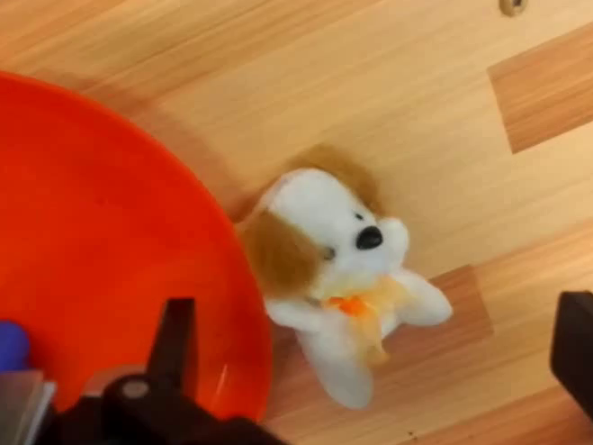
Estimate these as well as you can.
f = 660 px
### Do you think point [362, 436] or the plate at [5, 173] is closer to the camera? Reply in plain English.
The plate at [5, 173] is nearer.

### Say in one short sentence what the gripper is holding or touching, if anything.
The gripper doesn't appear to be holding anything.

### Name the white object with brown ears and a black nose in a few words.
A stuffed toy dog.

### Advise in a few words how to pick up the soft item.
Grasp it gently around the body.

